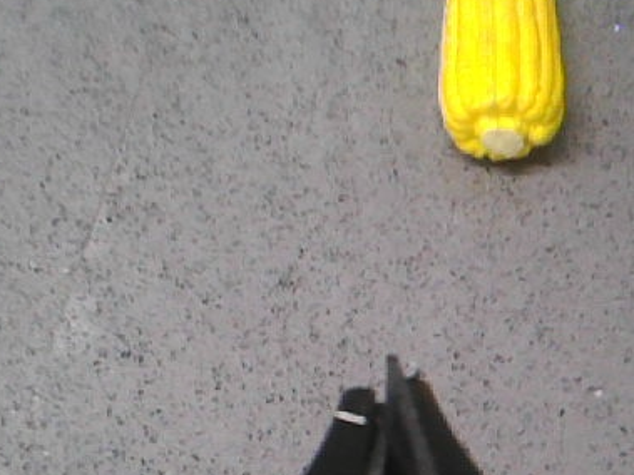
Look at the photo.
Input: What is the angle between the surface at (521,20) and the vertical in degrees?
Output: About 81°.
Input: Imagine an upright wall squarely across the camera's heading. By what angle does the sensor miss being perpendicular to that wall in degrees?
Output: About 37°.
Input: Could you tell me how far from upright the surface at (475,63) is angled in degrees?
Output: About 66°.
